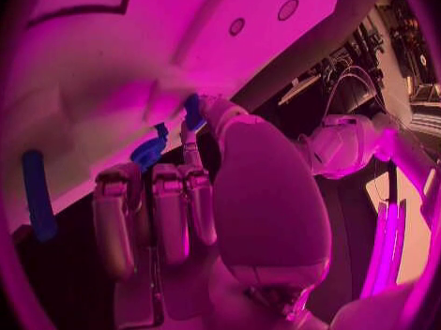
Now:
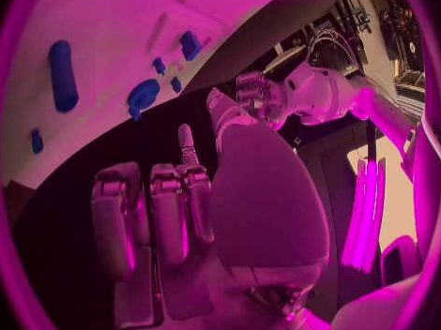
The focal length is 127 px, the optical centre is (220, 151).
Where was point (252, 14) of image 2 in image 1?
[270, 61]
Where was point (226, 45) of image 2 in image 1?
[240, 93]
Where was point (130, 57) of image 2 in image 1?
[125, 128]
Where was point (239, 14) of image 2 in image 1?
[255, 64]
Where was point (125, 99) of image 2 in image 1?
[128, 156]
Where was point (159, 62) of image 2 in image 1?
[161, 127]
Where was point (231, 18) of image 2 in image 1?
[245, 70]
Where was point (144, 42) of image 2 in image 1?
[138, 113]
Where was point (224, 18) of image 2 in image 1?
[237, 72]
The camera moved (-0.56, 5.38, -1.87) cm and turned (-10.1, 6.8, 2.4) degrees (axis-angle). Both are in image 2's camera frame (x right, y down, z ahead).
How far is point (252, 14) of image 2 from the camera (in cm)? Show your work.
Match in image 1: (270, 61)
Lens distortion: too large to triangulate
Depth by eye ≈ 17.0 cm
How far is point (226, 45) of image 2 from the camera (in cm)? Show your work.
Match in image 1: (240, 93)
Lens distortion: too large to triangulate
Depth by eye ≈ 24.4 cm
